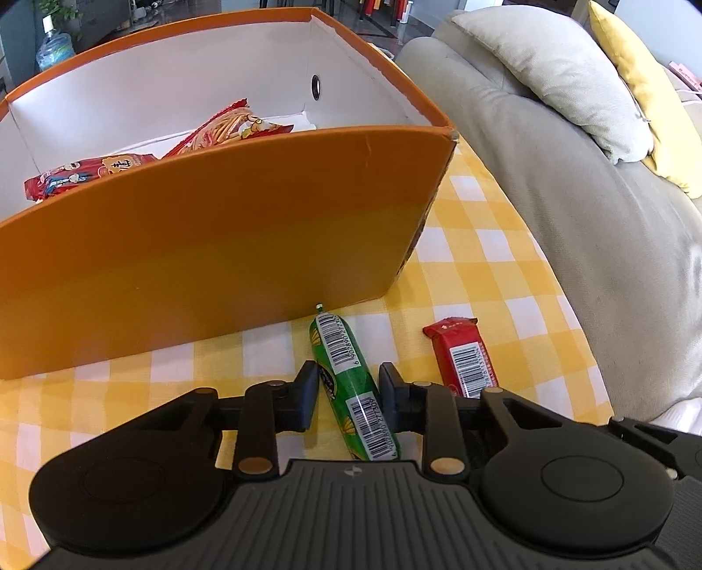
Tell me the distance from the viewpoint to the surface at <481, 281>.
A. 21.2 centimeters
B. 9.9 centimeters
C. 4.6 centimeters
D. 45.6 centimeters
A. 21.2 centimeters
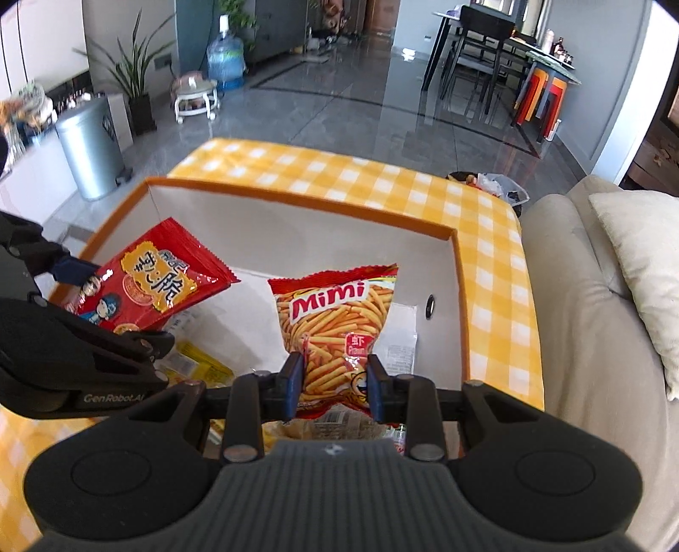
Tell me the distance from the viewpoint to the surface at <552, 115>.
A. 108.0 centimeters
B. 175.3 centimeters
B. 175.3 centimeters
